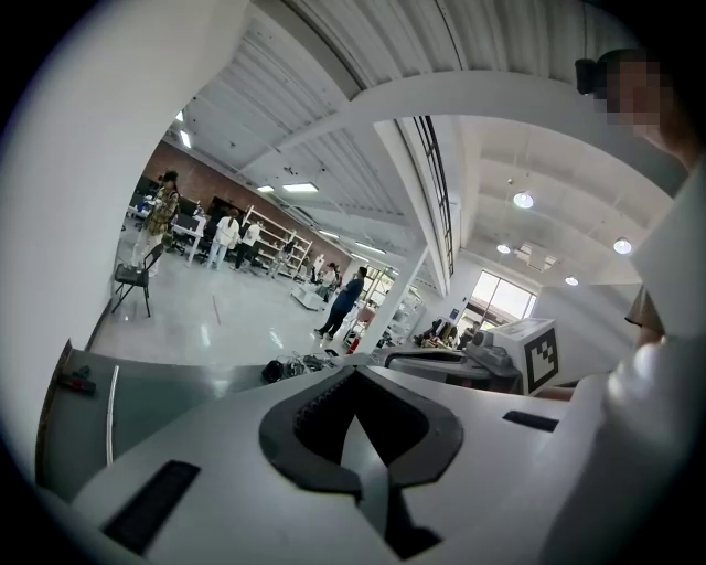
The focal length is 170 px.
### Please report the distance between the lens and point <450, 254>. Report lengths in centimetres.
545.7 centimetres

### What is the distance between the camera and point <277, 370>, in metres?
1.399 metres

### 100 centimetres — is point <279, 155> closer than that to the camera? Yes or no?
No

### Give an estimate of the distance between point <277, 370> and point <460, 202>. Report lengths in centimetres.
620.0 centimetres

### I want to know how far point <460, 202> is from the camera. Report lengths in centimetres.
446.9 centimetres

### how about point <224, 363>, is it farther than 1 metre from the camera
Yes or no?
Yes

